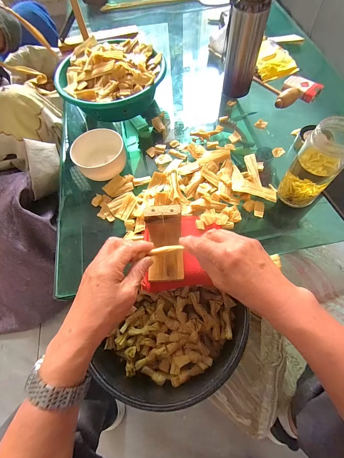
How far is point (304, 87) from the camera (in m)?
0.541
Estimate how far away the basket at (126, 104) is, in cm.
54.9
